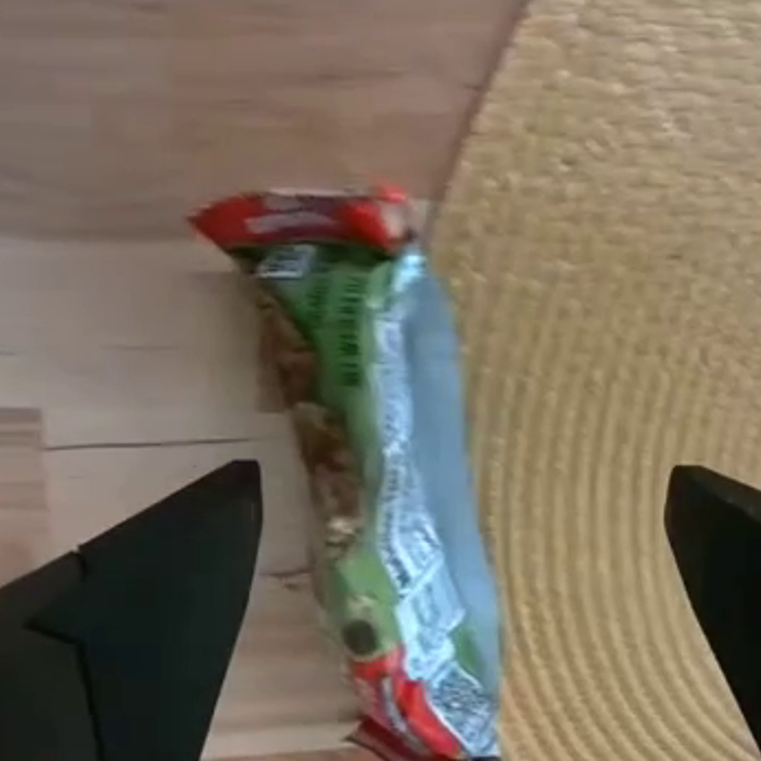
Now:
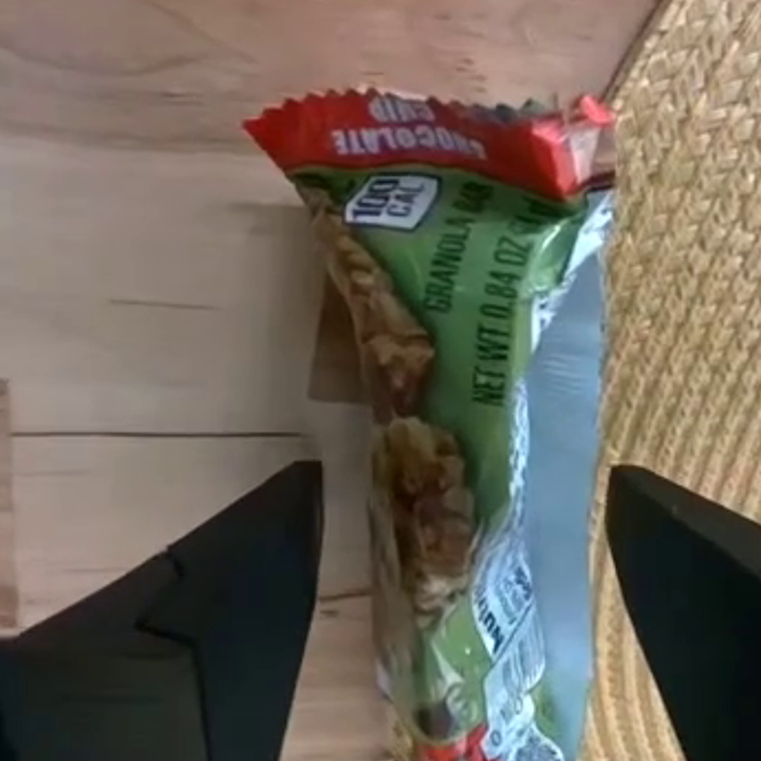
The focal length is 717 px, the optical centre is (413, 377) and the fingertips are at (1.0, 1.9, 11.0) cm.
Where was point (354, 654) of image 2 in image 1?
[306, 621]
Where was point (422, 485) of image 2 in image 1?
[317, 449]
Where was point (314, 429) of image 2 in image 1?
[260, 433]
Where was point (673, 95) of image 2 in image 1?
[492, 174]
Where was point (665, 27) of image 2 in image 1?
[476, 129]
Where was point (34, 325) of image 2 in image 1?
[57, 368]
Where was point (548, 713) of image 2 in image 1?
[468, 654]
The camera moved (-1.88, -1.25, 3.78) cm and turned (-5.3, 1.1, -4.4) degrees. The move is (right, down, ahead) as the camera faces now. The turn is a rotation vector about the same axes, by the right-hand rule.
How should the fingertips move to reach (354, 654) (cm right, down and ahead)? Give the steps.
Same point in image 1: (306, 621)
Lens distortion: small
With the camera's turn undone = (306, 621) rotated by (5.3, -1.1, 4.4) degrees = (279, 541)
Shift in y = 541 − 654 = -113 px
Pixels from centre = 541 − 377 = 164 px
Depth = (focal length × move down − pixels from centre × move ahead) / shift = (717 × (-1.25) − 164 × 3.78) / (-113) = (-896.25 − 619.92) / (-113) = -1516.17 / (-113) = 13.4 cm
Right of the camera = (x − centre x) × depth / focal length = (354 − 413) × 13.4 / 717 = -1.1 cm
Down from the camera = (y − centre y) × depth / focal length = (654 − 377) × 13.4 / 717 = 5.2 cm
From the fingertips = (right, down, depth) − fingertips = (-1.1, 5.2, 13.4) − (1.0, 1.9, 11.0) = (-2.1, 3.3, 2.4) cm
Would closing now pinch that exact spot? no
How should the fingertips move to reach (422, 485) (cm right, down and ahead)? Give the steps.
Same point in image 1: (317, 449)
Lens distortion: small
With the camera's turn undone = (317, 449) rotated by (5.3, -1.1, 4.4) degrees = (301, 375)
Shift in x = 301 − 422 = -121 px
Pixels from centre = 301 − 413 = -112 px
Depth = (focal length × move right − pixels from centre × move ahead) / shift = (717 × (-1.88) − (-112) × 3.78) / (-121) = (-1347.96 − (-423.36)) / (-121) = -924.6 / (-121) = 7.6 cm
Right of the camera = (x − centre x) × depth / focal length = (422 − 413) × 7.6 / 717 = 0.1 cm
Down from the camera = (y − centre y) × depth / focal length = (485 − 377) × 7.6 / 717 = 1.1 cm
From the fingertips = (right, down, depth) − fingertips = (0.1, 1.1, 7.6) − (1.0, 1.9, 11.0) = (-0.9, -0.8, -3.4) cm
Would closing now pinch that exact spot? no
